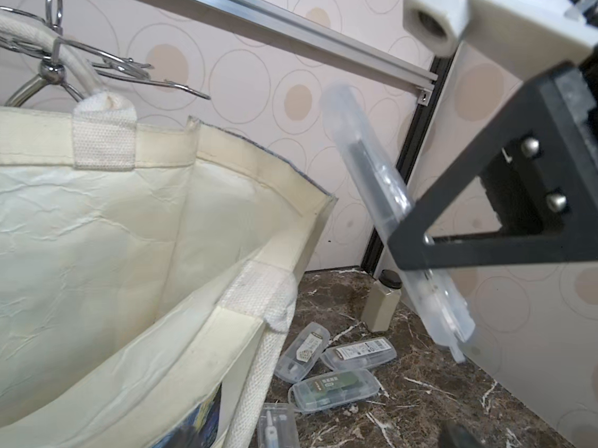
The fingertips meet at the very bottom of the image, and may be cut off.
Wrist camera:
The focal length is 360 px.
### Along the gripper's forward direction, how far do the fingertips have left to the bag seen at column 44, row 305 (millimetres)?
Approximately 157 mm.

### Which direction and how far sideways to align the fingertips with the bag (millimetres)?
Roughly 206 mm left.

